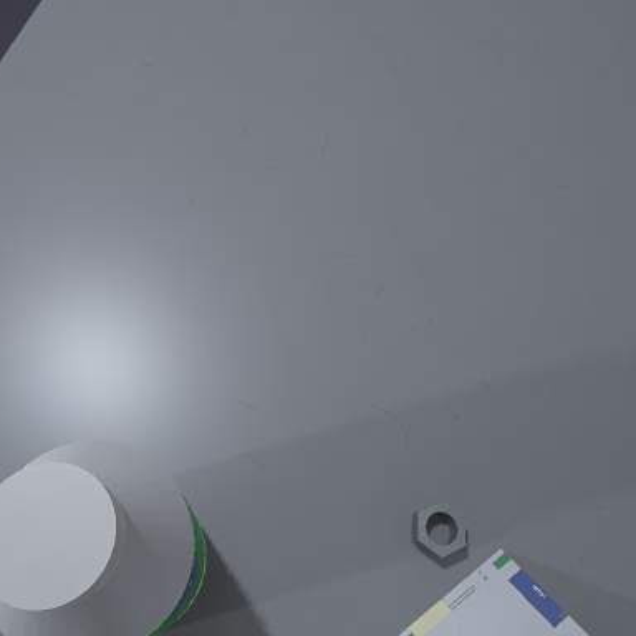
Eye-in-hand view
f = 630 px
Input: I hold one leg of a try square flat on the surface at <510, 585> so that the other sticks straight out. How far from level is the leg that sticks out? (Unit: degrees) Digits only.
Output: 68
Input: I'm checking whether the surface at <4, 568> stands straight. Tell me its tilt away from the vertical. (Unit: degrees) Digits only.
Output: 90
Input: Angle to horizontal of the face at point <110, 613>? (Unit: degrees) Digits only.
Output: 59
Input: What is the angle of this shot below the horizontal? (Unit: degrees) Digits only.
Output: 66
